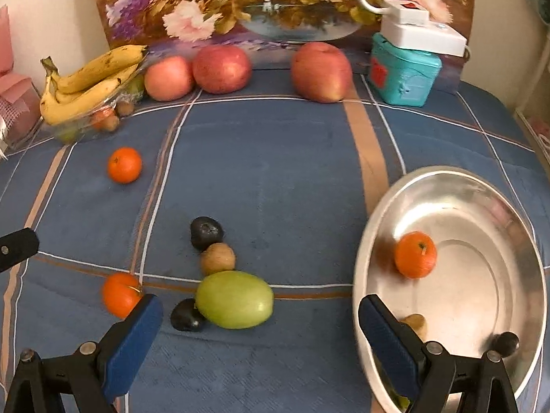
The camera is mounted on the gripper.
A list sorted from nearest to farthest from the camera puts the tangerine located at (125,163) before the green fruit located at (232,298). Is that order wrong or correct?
wrong

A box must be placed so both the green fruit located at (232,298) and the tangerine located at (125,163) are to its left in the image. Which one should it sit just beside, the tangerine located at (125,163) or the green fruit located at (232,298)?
the green fruit

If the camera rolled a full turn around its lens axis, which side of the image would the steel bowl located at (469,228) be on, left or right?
right

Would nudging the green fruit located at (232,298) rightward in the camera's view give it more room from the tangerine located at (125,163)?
yes

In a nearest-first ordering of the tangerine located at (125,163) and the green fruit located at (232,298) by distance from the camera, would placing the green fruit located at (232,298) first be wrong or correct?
correct

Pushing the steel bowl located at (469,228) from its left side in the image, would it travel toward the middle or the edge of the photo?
the edge

